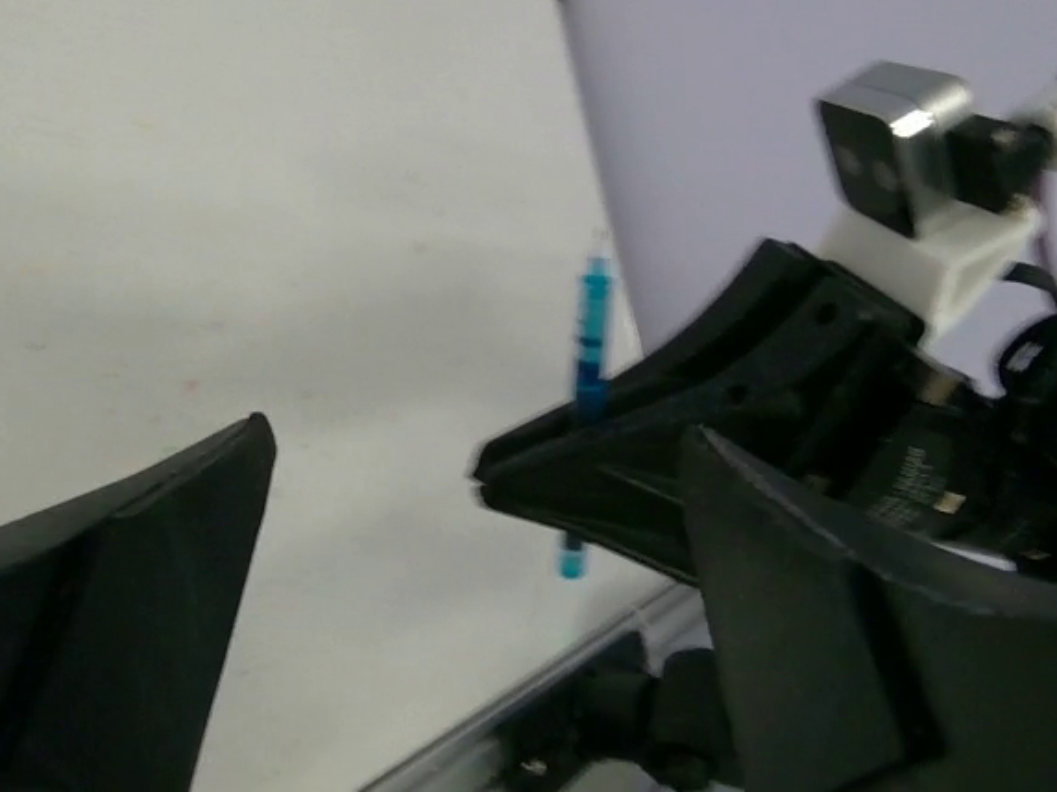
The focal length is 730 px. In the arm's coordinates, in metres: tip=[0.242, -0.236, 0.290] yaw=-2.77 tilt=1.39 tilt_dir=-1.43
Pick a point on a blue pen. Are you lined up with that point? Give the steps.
Blue pen: pixel (595, 283)
Spot straight below the gripper: (5, 547)
Gap right in the picture ≈ 0.042 m
Gap up in the picture ≈ 0.053 m
Picture right, in the arm's axes = (cos(yaw), sin(yaw)) = (cos(-2.77), sin(-2.77)) = (-0.932, -0.363)
Picture up, in the arm's axes = (-sin(yaw), cos(yaw)) = (0.363, -0.932)
Move = gap right * picture right + gap up * picture up = 0.042 * (-0.932, -0.363) + 0.053 * (0.363, -0.932) = (-0.020, -0.065) m
New position = tip + move = (0.242, -0.236) + (-0.020, -0.065) = (0.222, -0.301) m
Distance to move = sqrt((-0.020)^2 + (-0.065)^2) = 0.068 m
Lined up (within 0.02 m)? 0.068 >= 0.02, so no
